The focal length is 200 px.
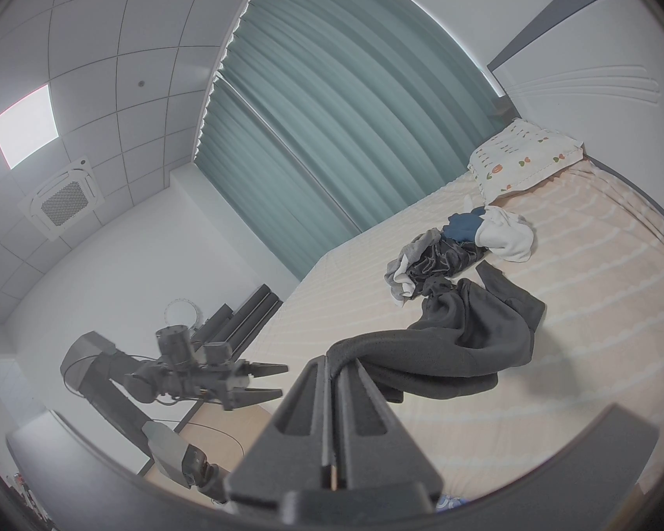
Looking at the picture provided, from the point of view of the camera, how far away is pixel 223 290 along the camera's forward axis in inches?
118.36

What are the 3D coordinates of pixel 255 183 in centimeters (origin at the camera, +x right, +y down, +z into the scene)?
(-102.1, -109.0, 246.3)

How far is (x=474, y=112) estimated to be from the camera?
1029 millimetres

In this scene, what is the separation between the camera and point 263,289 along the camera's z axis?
305.3 centimetres

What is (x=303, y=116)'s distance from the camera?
5.275 feet

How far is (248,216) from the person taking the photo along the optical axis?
2.989m

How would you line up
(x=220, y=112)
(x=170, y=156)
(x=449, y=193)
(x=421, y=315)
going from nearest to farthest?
(x=421, y=315), (x=449, y=193), (x=220, y=112), (x=170, y=156)

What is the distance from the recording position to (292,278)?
3.423 meters

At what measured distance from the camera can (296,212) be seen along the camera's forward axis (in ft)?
8.095

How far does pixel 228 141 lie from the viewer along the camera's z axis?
7.166ft

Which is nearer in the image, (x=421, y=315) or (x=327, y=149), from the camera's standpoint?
(x=421, y=315)

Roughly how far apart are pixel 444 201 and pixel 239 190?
2.715 meters

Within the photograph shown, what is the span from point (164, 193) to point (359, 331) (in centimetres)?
388.1

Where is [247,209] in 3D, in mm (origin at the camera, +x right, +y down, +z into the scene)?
(-1307, -856, 2899)

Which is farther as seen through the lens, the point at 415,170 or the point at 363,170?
the point at 363,170

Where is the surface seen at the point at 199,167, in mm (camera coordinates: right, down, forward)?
(-2259, -1645, 2804)

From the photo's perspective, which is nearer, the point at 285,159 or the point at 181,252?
the point at 285,159

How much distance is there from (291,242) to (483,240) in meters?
2.647

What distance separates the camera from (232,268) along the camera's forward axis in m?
3.156

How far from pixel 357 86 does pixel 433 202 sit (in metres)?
1.116

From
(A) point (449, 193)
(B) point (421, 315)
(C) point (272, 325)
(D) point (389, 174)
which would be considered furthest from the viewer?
(D) point (389, 174)

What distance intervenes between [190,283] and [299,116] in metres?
2.785

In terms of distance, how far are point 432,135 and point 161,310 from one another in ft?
12.620
